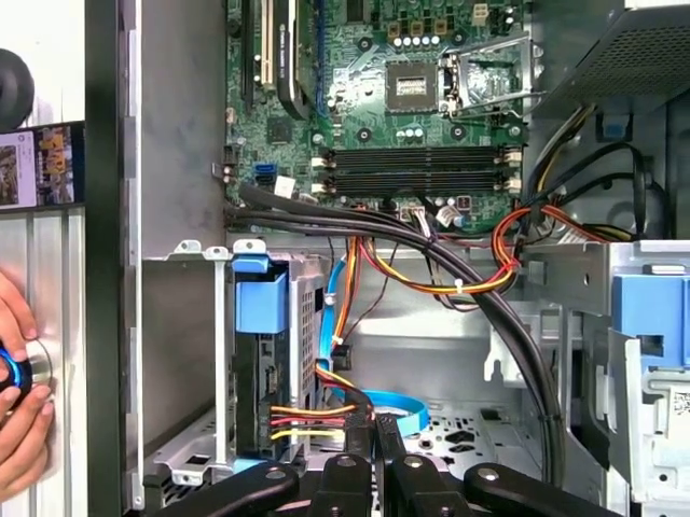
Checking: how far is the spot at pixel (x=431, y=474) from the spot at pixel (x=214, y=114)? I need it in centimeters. ~33.2 centimeters
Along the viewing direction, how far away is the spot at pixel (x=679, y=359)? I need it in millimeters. ~177 millimeters
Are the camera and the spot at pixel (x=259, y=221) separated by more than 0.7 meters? No
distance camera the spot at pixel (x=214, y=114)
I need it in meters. ~0.355 meters
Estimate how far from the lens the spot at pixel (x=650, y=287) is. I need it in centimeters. ~17.8 centimeters
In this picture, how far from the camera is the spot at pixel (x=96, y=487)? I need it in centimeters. ~21.6 centimeters
